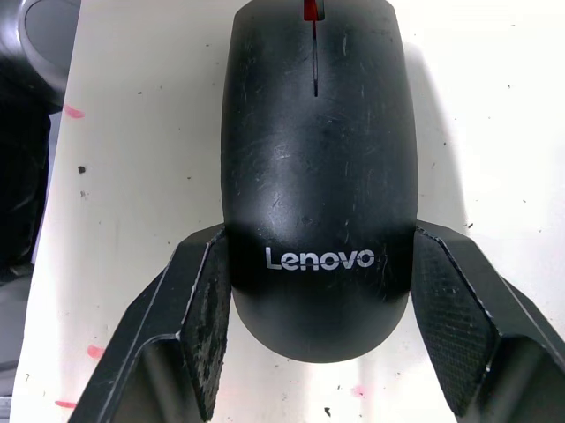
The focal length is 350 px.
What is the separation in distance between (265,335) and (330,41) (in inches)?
3.14

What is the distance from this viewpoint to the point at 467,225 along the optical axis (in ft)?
0.389

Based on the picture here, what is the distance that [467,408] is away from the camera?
0.065 meters

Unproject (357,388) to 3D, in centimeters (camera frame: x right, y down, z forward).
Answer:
(2.6, 6.1, 11.7)

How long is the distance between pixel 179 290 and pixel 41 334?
4.15 inches

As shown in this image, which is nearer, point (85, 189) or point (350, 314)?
point (350, 314)

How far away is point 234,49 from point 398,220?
7.0cm

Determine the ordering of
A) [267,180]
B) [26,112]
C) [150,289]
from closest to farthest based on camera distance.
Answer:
[150,289] < [267,180] < [26,112]

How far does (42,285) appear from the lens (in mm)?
134

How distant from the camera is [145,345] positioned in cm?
5.6

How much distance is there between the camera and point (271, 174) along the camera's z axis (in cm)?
8.5

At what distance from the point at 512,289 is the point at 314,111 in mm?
57

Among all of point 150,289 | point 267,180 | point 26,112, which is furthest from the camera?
point 26,112

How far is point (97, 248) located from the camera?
133 mm

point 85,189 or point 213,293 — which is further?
point 85,189

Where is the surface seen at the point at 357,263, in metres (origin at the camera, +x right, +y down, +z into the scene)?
(0.018, 0.013, 0.082)

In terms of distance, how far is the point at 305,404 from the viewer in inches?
4.66

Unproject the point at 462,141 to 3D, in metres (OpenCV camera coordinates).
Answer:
(0.064, -0.024, 0.122)

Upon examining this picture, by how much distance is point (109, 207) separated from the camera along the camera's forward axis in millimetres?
134

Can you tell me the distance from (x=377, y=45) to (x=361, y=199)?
0.046m

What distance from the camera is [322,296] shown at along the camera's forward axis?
82mm

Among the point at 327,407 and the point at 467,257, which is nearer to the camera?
the point at 467,257

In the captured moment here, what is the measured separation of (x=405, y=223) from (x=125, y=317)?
6.6cm
